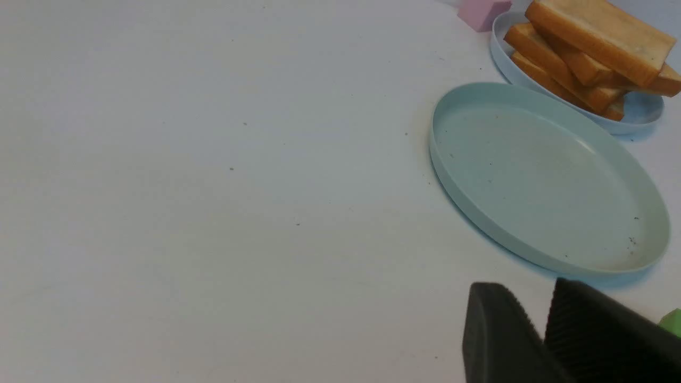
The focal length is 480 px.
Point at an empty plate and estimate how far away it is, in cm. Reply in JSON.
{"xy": [542, 175], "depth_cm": 36.4}
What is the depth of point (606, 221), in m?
0.348
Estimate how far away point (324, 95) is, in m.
0.357
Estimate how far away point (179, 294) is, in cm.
22.1
